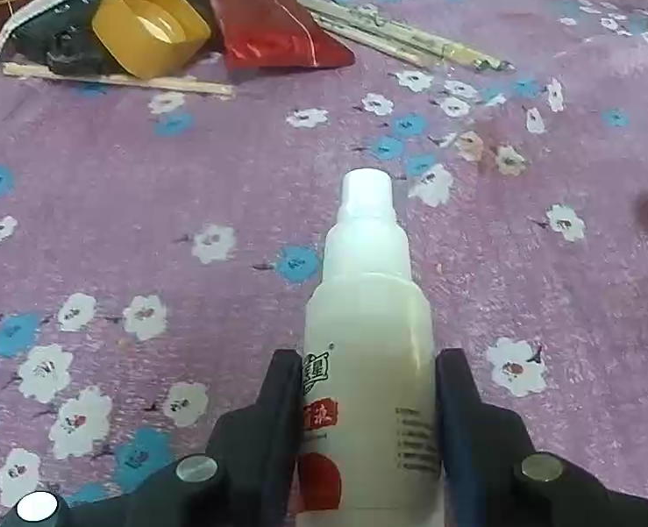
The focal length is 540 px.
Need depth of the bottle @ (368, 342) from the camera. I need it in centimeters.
About 11.0cm.
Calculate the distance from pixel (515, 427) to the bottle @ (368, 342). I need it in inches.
About 1.4in.
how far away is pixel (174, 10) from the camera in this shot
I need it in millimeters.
About 322mm.
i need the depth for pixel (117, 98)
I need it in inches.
About 12.3in.
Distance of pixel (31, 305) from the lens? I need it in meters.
About 0.200m.
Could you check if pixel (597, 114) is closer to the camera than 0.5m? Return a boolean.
True
